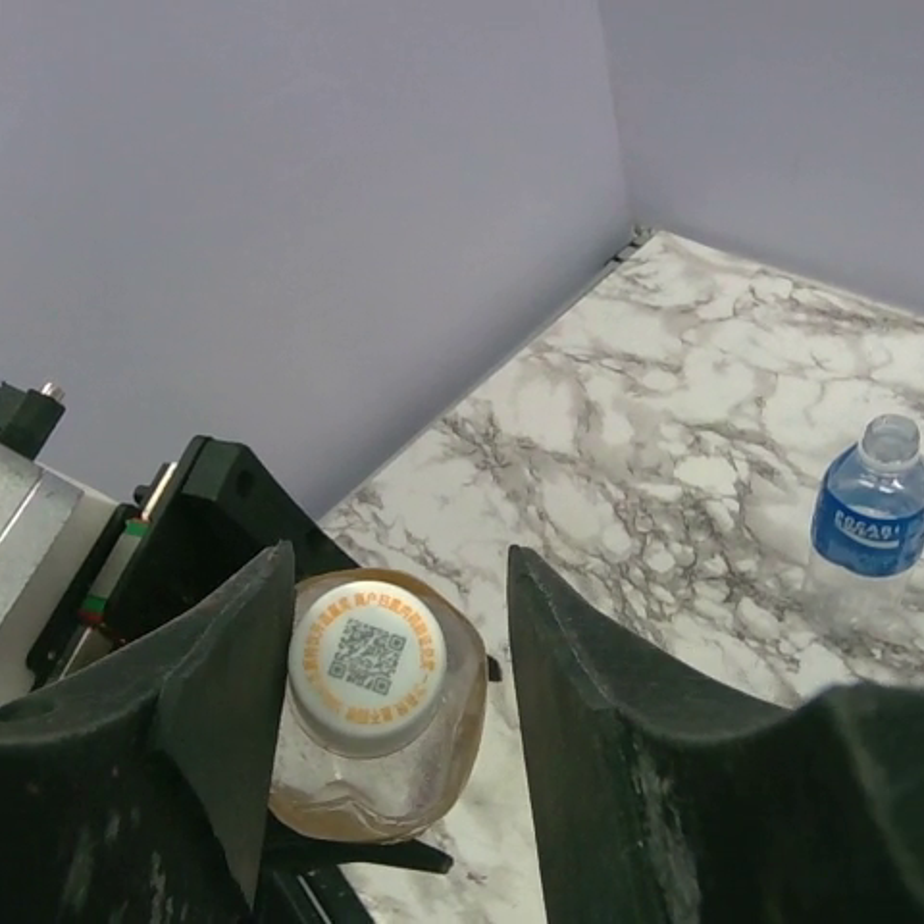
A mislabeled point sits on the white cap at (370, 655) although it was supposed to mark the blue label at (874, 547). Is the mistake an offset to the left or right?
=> Left.
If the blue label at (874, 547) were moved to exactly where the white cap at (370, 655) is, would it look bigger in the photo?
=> Yes.
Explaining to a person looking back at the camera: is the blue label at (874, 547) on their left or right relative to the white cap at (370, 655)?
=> Left.
